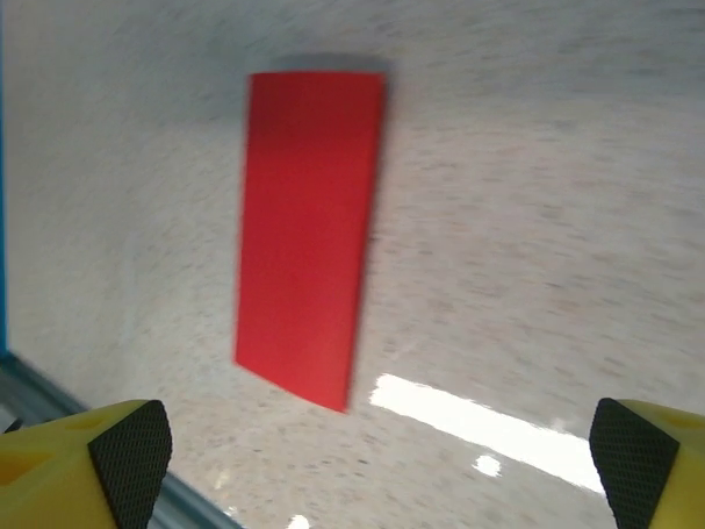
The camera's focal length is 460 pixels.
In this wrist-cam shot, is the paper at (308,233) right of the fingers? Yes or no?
No.
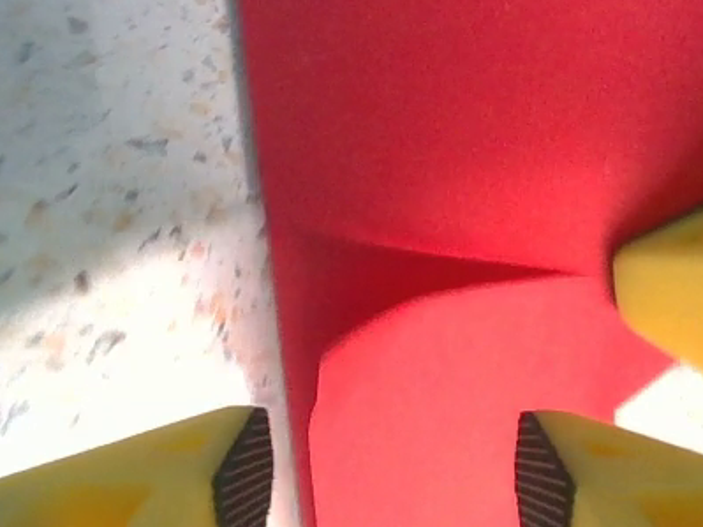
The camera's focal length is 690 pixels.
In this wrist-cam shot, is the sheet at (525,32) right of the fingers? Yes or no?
Yes.
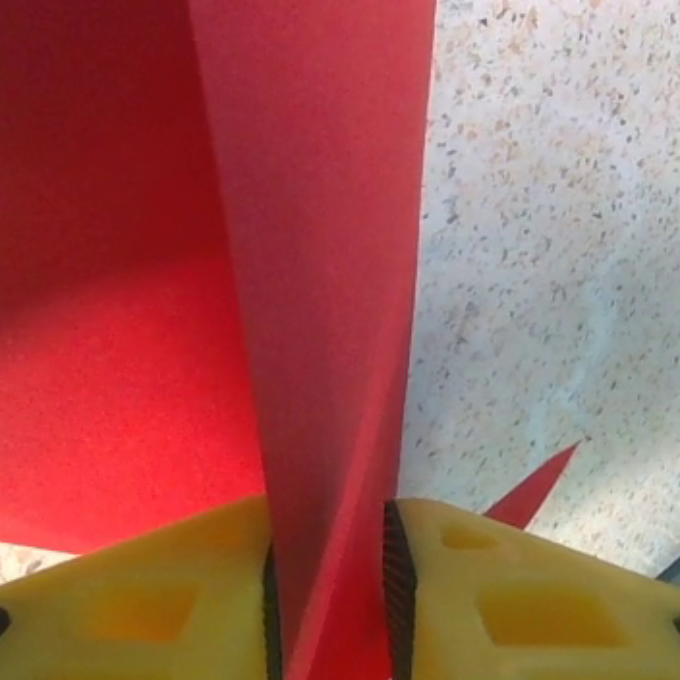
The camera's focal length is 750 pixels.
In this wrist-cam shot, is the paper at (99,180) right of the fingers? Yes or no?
No.
